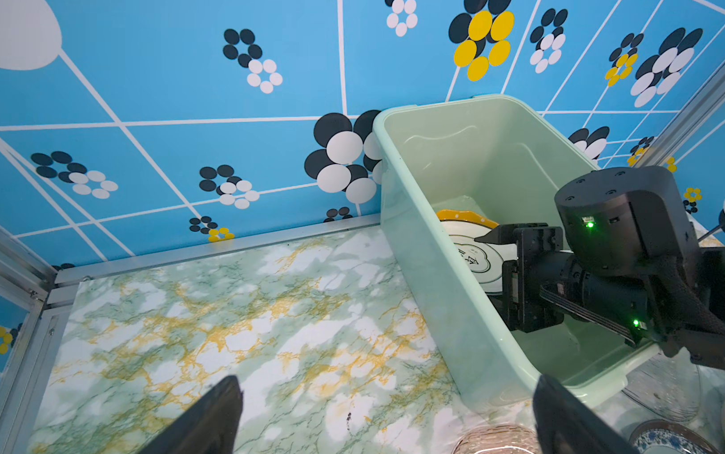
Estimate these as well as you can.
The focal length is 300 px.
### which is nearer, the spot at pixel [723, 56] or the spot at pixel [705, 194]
the spot at pixel [723, 56]

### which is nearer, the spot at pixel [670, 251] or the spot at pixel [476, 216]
the spot at pixel [670, 251]

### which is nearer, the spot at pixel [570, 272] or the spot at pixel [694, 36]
the spot at pixel [570, 272]

